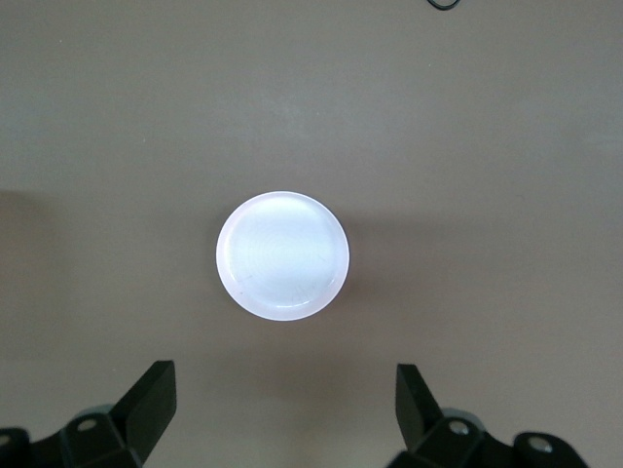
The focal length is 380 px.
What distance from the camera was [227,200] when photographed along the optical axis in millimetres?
529

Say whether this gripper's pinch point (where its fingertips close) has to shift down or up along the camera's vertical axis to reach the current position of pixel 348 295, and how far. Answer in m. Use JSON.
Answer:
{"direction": "down", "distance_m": 0.028}

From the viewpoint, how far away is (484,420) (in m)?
0.584

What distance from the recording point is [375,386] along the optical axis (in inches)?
22.68

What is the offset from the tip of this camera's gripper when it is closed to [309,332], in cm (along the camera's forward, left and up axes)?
(39.9, -0.3, -8.6)

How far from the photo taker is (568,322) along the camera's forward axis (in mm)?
557

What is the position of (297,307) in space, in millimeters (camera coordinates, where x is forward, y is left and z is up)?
(547, 24, -104)

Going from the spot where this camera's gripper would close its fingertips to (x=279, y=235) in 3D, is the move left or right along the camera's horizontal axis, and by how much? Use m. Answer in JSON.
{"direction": "left", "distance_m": 0.037}

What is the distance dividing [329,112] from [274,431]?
1.603 ft

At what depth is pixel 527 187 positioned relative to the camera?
0.523m

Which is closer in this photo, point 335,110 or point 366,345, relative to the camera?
point 335,110

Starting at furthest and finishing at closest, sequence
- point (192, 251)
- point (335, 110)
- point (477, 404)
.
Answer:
1. point (477, 404)
2. point (192, 251)
3. point (335, 110)

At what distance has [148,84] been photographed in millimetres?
501

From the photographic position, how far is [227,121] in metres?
0.509

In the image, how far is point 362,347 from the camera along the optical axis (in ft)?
1.857

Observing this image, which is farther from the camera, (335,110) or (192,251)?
(192,251)

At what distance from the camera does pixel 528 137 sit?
51.1cm

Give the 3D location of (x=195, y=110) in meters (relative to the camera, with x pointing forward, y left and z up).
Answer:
(0.507, 0.161, 0.169)

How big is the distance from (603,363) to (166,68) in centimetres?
76.2

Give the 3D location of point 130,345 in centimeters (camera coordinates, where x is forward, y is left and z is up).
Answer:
(56.8, 27.8, -16.7)

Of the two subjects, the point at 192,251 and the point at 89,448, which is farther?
the point at 192,251

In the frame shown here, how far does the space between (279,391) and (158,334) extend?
0.204m

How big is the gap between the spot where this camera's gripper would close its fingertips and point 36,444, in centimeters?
8.9

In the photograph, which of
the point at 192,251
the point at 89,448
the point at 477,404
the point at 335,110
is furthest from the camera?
the point at 477,404

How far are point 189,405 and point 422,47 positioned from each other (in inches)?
24.42

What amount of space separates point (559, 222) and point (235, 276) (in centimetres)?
46.8

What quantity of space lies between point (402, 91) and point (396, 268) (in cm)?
24.4
